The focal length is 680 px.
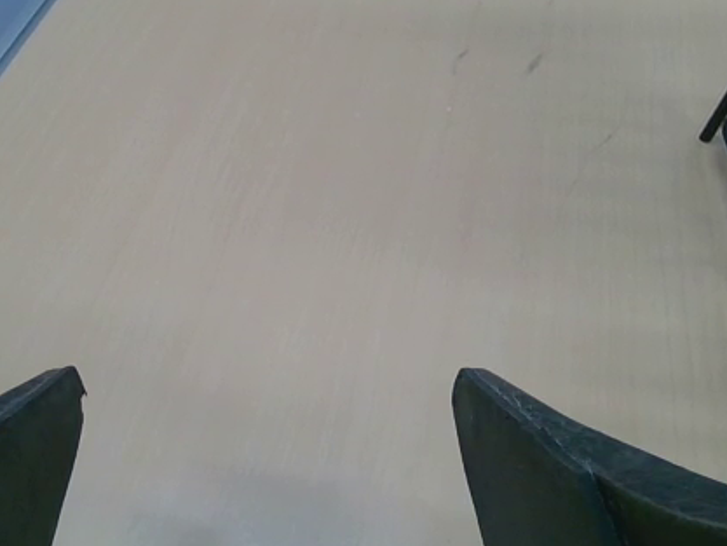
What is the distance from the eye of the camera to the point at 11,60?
0.351 m

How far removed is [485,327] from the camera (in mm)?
248

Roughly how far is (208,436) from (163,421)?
0.017 metres

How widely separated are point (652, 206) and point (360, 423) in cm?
14.9

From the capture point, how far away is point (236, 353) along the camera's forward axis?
239 mm

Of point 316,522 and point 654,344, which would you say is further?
point 654,344

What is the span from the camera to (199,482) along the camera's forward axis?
212 millimetres

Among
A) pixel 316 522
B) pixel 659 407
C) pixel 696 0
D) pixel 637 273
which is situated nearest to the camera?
pixel 316 522

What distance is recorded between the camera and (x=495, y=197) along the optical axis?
0.283m

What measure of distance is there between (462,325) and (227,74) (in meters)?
0.171

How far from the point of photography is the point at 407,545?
20.3cm

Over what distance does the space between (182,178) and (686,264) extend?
0.660 feet

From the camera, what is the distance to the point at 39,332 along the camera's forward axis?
0.794ft

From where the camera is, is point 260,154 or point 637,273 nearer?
point 637,273

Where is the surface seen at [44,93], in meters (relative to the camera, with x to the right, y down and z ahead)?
(-0.154, -0.087, 0.318)

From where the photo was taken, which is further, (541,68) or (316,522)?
(541,68)

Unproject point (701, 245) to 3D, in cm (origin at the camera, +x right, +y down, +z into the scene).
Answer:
(12.7, -1.0, 27.1)

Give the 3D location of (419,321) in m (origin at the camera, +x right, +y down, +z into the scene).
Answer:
(0.019, 0.018, 0.249)

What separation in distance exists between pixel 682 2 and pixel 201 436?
1.031ft

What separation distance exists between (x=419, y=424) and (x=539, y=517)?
0.407ft

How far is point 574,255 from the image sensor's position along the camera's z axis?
26.7 cm

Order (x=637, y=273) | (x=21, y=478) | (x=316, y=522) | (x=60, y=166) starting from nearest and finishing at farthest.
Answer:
(x=21, y=478)
(x=316, y=522)
(x=637, y=273)
(x=60, y=166)

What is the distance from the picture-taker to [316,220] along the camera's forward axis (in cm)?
27.5
